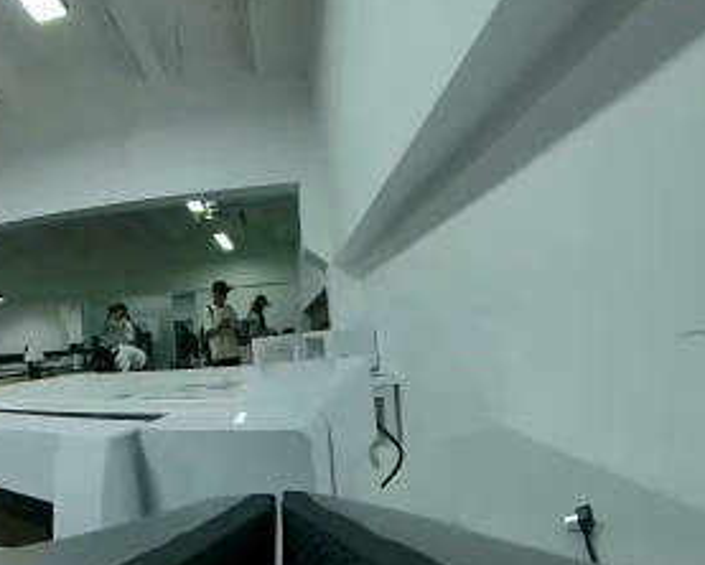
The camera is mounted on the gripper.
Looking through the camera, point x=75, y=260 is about 3.76 metres away.
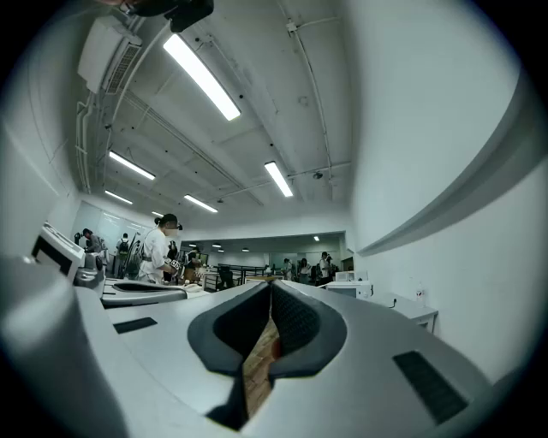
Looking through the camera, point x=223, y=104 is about 1.16 metres away.
